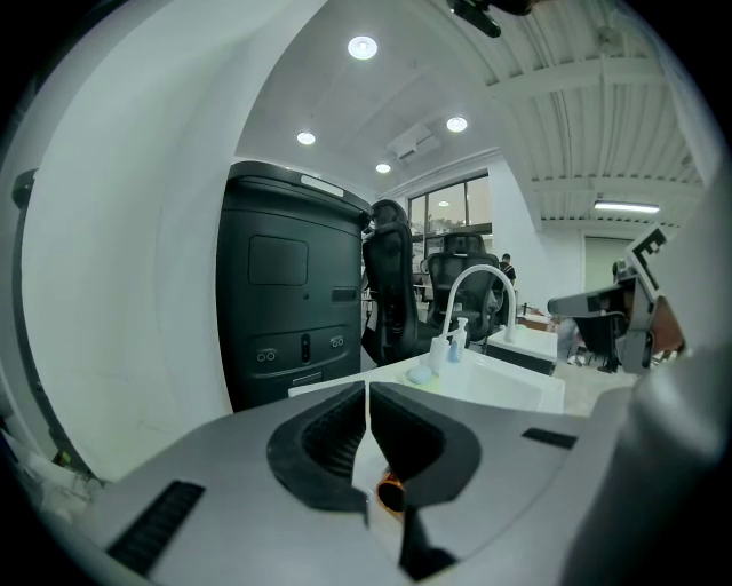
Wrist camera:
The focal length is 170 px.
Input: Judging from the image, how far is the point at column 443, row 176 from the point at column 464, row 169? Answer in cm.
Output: approx. 80 centimetres
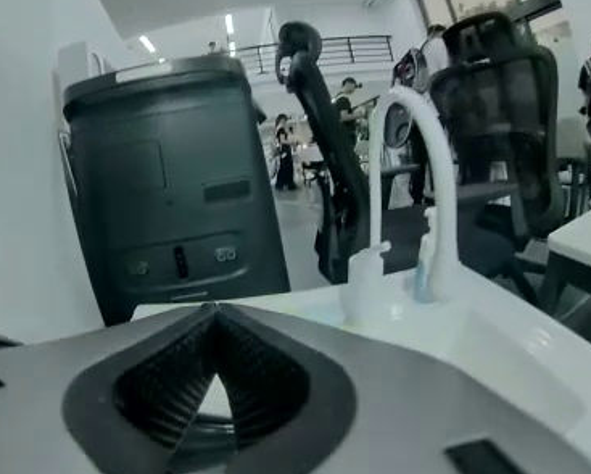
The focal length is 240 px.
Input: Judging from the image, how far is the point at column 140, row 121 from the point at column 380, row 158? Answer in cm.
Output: approx. 51 centimetres
